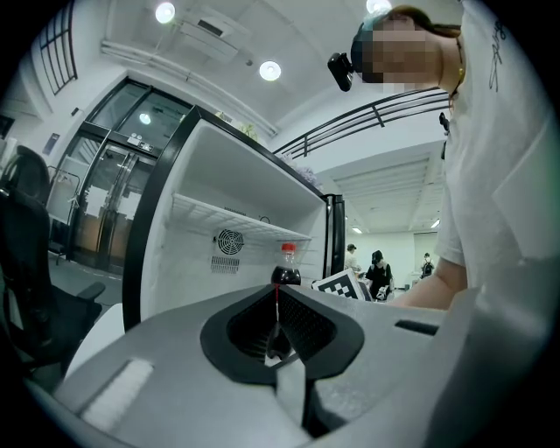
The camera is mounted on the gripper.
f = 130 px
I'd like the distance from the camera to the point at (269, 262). 476 millimeters
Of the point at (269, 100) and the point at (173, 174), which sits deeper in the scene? the point at (269, 100)
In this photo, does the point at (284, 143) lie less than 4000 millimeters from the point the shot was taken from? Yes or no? yes
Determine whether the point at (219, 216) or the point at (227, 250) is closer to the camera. the point at (219, 216)
